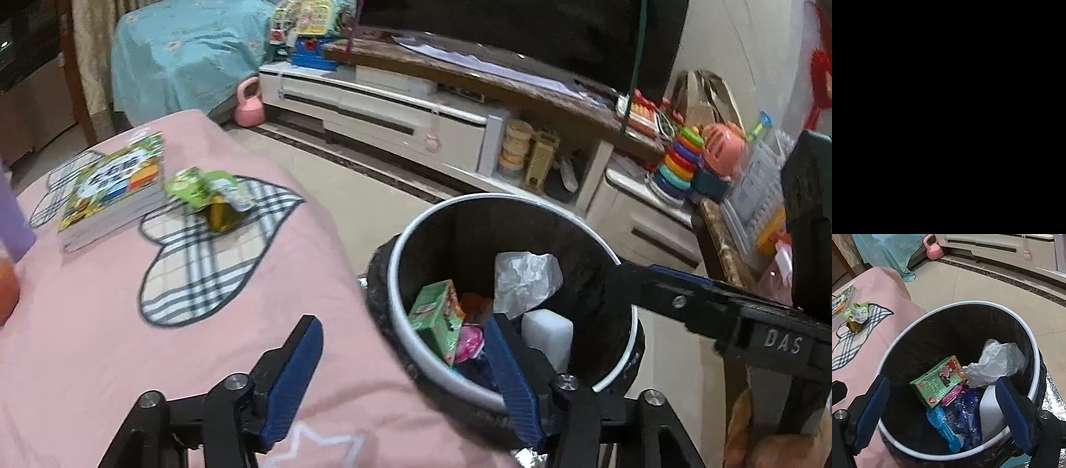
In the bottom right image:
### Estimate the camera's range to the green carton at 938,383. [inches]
10.5

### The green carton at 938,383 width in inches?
1.9

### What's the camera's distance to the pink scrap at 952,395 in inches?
10.2

